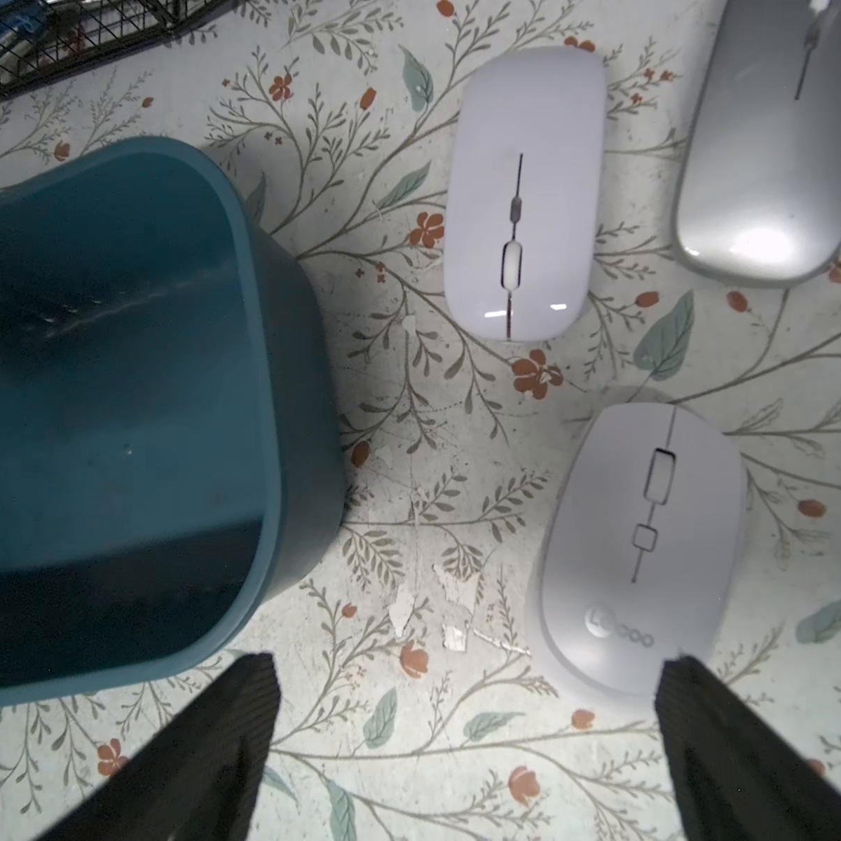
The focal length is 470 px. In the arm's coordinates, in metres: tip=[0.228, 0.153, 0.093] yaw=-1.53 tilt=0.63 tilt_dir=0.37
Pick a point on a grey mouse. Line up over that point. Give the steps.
Grey mouse: at (802, 71)
Spot straight below the gripper: (524, 594)
Gap right in the picture ≈ 0.095 m
Gap up in the picture ≈ 0.161 m
Picture right, in the arm's axes = (cos(yaw), sin(yaw)) = (cos(-1.53), sin(-1.53)) = (0.041, -0.999)
Picture up, in the arm's axes = (-sin(yaw), cos(yaw)) = (0.999, 0.041)
Move = gap right × picture right + gap up × picture up = 0.095 × (0.041, -0.999) + 0.161 × (0.999, 0.041) = (0.165, -0.088) m
New position = tip + move = (0.228, 0.153) + (0.165, -0.088) = (0.393, 0.065) m
Length of the move = √(0.165² + (-0.088)²) = 0.187 m
Already lined up (within 0.02 m)? 0.187 ≥ 0.02, so no
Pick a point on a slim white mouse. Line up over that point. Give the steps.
Slim white mouse: at (522, 197)
Spot straight below the gripper: (524, 594)
Gap right in the picture ≈ 0.002 m
Gap up in the picture ≈ 0.133 m
Picture right, in the arm's axes = (cos(yaw), sin(yaw)) = (cos(-1.53), sin(-1.53)) = (0.041, -0.999)
Picture up, in the arm's axes = (-sin(yaw), cos(yaw)) = (0.999, 0.041)
Move = gap right × picture right + gap up × picture up = 0.002 × (0.041, -0.999) + 0.133 × (0.999, 0.041) = (0.133, 0.003) m
New position = tip + move = (0.228, 0.153) + (0.133, 0.003) = (0.361, 0.156) m
Length of the move = √(0.133² + 0.003²) = 0.133 m
Already lined up (within 0.02 m)? 0.133 ≥ 0.02, so no
